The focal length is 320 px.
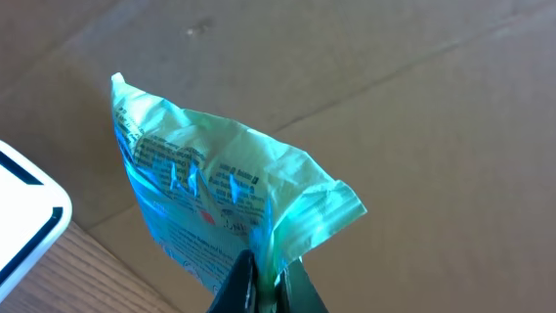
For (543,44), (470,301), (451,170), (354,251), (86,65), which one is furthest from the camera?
(470,301)

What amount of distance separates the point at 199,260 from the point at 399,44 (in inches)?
7.78

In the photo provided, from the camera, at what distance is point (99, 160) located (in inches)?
11.65

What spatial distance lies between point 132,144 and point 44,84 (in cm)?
20.0

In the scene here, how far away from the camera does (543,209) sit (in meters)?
0.294

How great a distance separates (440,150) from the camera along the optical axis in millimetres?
269

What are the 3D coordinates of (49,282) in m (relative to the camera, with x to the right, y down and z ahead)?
(-0.201, 0.111, 0.271)

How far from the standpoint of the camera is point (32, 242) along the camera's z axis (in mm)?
204

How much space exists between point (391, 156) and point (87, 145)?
0.903 feet

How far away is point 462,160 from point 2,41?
1.273 feet

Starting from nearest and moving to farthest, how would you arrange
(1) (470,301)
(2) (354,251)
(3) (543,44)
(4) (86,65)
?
(3) (543,44) → (4) (86,65) → (2) (354,251) → (1) (470,301)

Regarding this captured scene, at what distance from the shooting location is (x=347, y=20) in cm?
22.1

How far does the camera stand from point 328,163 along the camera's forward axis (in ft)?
0.933

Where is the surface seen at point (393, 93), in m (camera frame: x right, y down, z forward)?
(0.089, -0.049, 0.247)

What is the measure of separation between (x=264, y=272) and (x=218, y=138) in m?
0.049

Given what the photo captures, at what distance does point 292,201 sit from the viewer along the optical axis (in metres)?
0.086

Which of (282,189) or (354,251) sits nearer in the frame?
(282,189)

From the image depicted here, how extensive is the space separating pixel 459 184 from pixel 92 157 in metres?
0.339

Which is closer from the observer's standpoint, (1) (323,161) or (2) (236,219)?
(2) (236,219)

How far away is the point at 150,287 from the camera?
14.33 inches

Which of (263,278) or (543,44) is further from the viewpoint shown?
(543,44)

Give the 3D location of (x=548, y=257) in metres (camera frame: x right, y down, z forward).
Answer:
(0.272, 0.102, 0.326)

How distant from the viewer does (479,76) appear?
235 mm
